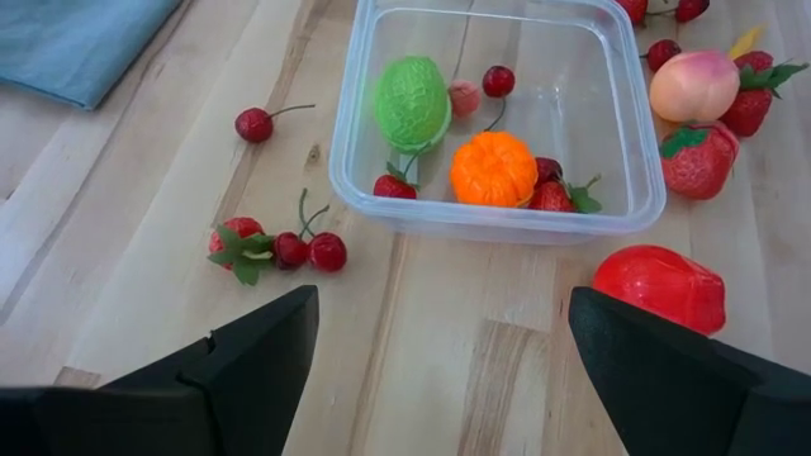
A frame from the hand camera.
### Set the gripper width for the bumpy green fruit at (412, 104): how wide is it in centimetres?
4.9 centimeters.

### Which sits closer to the camera, the smooth peach ball at (696, 86) or the ribbed orange ball at (493, 170), in this frame?
The ribbed orange ball.

### Which has the larger depth value, the glossy red fruit at (660, 285) or the bumpy green fruit at (412, 104)?
The bumpy green fruit.

### Estimate the distance from the camera to the dark red cherry. (Unit: centimetres)
29.2 centimeters.

### What is the distance between the camera and the textured strawberry in centimetres?
25.5 centimeters.

